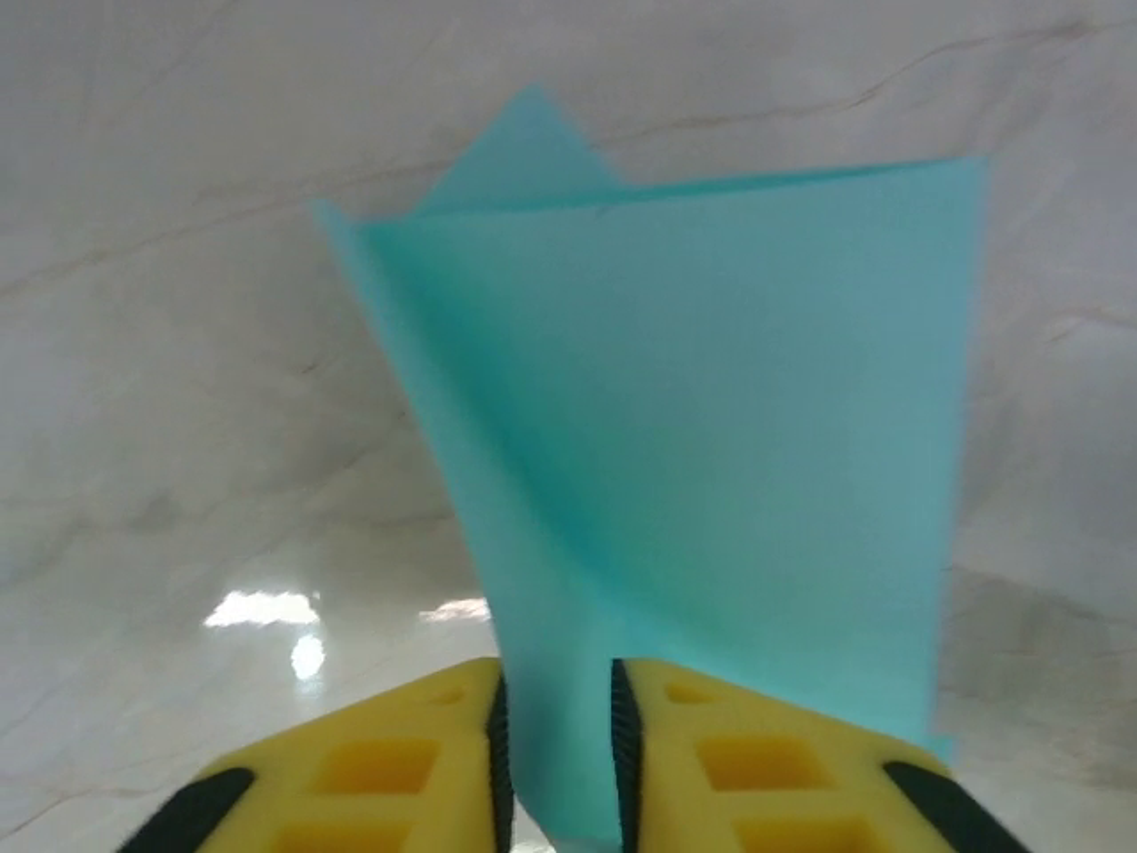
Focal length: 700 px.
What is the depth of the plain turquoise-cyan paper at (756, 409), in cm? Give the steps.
True span ≈ 9.1 cm
Endpoints: (454, 502), (963, 346)
Span in pixels = sqrt((963 - 454)^2 + (502 - 346)^2) = 532 px
Distance from the camera = focal length * true span / span in pixels = 700 * 9.1 / 532 = 12.0 cm
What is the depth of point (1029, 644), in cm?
13.8
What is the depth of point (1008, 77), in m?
0.109
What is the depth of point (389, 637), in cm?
11.4
